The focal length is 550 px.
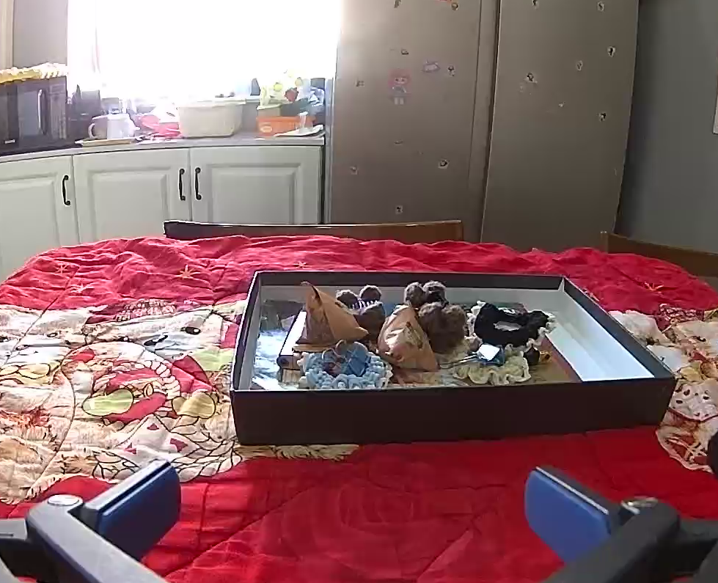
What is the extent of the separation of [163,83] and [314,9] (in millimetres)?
709

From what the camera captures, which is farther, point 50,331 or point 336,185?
point 336,185

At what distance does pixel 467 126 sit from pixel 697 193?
68.6 centimetres

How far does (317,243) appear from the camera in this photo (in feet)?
2.30

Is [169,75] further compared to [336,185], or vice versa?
[169,75]

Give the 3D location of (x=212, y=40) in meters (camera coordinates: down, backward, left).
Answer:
(-1.065, -2.073, 0.611)

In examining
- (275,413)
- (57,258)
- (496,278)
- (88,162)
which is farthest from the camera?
(88,162)

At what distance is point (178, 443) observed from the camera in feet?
1.08

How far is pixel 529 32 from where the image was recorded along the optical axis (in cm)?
139.3

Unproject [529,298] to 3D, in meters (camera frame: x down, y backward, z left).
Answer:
(0.005, -0.552, -0.178)

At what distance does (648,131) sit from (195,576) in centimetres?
174.1

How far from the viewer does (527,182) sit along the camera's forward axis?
61.21 inches

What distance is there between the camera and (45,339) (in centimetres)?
44.6

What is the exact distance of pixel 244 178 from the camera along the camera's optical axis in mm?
1839

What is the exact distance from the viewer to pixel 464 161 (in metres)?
1.52

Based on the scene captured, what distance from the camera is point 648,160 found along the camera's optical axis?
1.51 m

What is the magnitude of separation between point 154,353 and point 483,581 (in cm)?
32.8

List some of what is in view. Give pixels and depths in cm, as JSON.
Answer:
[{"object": "shallow black box", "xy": [438, 416], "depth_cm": 34.0}, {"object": "fridge", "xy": [481, 53], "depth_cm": 141.0}, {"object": "red bear-print quilt", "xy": [70, 383], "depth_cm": 38.9}, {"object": "black scrunchie", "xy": [511, 319], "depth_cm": 46.3}]
